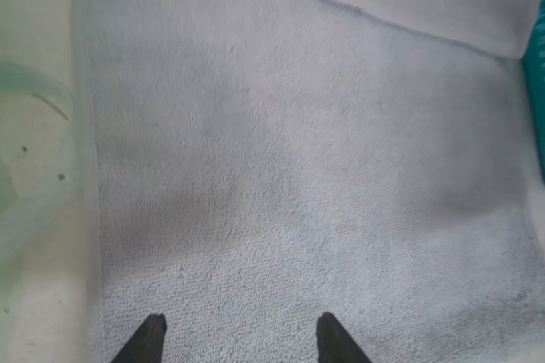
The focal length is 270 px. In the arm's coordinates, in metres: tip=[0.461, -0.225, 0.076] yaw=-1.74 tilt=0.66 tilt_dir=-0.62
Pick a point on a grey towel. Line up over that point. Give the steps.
Grey towel: pixel (282, 155)
Where the gripper would land: (205, 289)
Gap right in the image ≈ 0.046 m
Gap up in the image ≈ 0.072 m
Image right, in the arm's axes = (cos(yaw), sin(yaw)) = (cos(-1.74), sin(-1.74)) = (-0.168, -0.986)
Image up, in the arm's axes = (-sin(yaw), cos(yaw)) = (0.986, -0.168)
Move = gap right × image right + gap up × image up = 0.046 × (-0.168, -0.986) + 0.072 × (0.986, -0.168) = (0.063, -0.057) m
New position = tip + move = (0.461, -0.225) + (0.063, -0.057) = (0.524, -0.282) m
Distance to move = √(0.063² + (-0.057)²) = 0.085 m
Lined up to begin with (within 0.02 m)? 0.085 ≥ 0.02, so no
